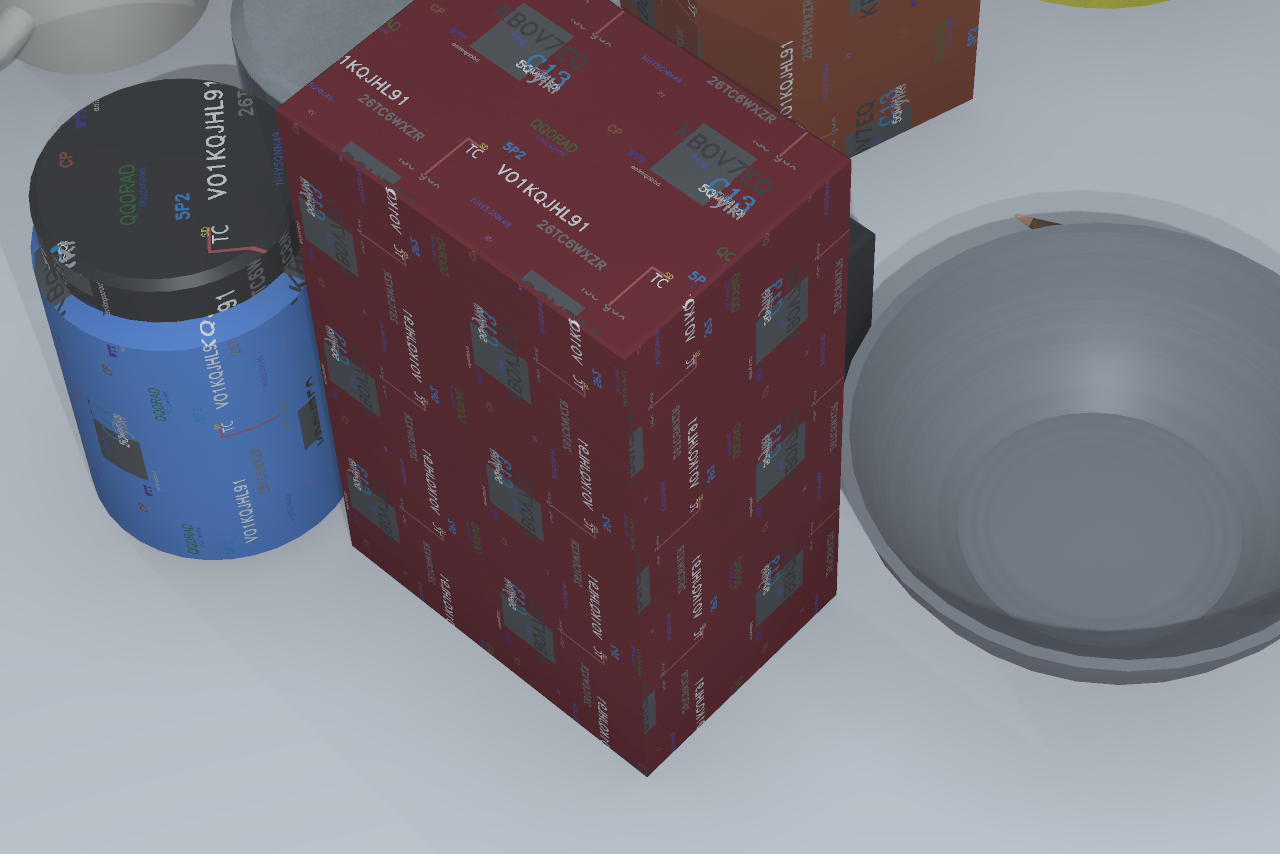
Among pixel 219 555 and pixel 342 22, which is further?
pixel 342 22

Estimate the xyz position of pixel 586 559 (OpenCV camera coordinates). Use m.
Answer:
(-0.012, 0.029, 0.730)

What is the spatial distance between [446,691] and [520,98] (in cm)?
17.2

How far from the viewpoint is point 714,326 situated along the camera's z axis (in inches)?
26.67

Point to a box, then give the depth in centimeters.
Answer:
(579, 348), 66.6 centimeters

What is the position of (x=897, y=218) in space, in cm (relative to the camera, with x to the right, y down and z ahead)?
(6.8, -5.5, 88.5)

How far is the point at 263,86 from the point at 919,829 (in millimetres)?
265

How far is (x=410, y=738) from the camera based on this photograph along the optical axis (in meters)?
0.796

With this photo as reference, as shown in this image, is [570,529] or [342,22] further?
[342,22]

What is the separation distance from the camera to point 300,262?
0.761 m

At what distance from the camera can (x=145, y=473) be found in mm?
794

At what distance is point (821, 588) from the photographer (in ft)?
2.641

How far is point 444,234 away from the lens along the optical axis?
67.6cm

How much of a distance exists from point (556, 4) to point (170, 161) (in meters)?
0.105

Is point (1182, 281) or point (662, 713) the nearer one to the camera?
point (662, 713)

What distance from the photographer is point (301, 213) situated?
0.720 meters

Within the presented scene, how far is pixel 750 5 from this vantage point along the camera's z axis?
0.825 meters

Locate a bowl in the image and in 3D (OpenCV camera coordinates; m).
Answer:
(1079, 450), at (0.110, 0.006, 0.834)

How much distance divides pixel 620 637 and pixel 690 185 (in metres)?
0.117
